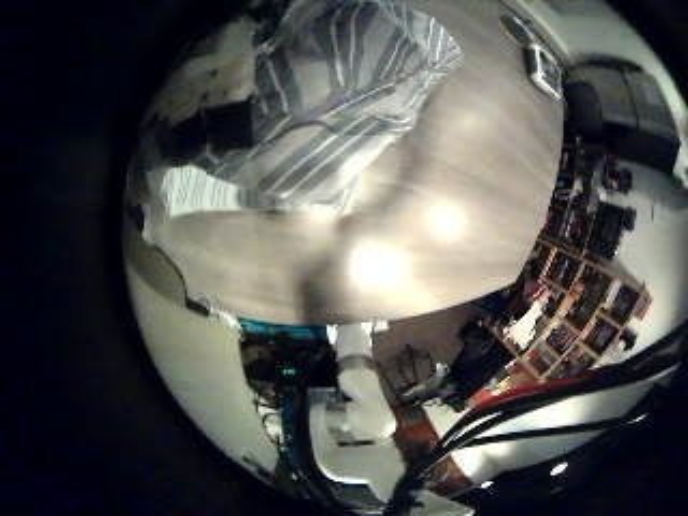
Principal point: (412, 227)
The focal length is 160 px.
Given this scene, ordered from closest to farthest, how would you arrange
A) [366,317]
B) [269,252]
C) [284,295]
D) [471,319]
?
[269,252], [284,295], [366,317], [471,319]

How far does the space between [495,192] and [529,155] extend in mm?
178

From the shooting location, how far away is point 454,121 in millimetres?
269

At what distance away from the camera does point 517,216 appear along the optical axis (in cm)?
41.5

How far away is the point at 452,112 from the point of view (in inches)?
10.30

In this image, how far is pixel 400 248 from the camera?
1.022 feet

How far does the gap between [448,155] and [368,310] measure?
1.202ft

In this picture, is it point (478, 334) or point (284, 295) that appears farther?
point (478, 334)

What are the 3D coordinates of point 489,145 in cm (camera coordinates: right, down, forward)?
(16.8, -18.1, 31.1)

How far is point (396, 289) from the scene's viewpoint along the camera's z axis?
339 millimetres

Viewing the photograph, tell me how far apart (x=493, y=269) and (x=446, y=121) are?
1.363ft

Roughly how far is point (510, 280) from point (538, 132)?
0.51 metres

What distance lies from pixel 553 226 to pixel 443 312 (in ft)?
5.64

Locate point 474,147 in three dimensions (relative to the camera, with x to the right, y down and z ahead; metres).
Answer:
(0.127, -0.165, 0.300)

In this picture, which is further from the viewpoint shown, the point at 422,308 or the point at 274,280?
the point at 422,308

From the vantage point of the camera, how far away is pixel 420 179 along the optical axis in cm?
28.3

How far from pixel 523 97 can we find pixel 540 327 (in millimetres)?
2387

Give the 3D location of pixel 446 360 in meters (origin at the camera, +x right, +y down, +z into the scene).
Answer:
(0.541, 2.155, 2.119)

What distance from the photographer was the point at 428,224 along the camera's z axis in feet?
1.04

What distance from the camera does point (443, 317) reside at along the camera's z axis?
1663mm

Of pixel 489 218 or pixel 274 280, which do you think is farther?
pixel 489 218

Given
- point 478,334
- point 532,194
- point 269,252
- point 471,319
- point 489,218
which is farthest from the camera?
point 471,319

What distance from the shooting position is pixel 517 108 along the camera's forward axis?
0.31 m
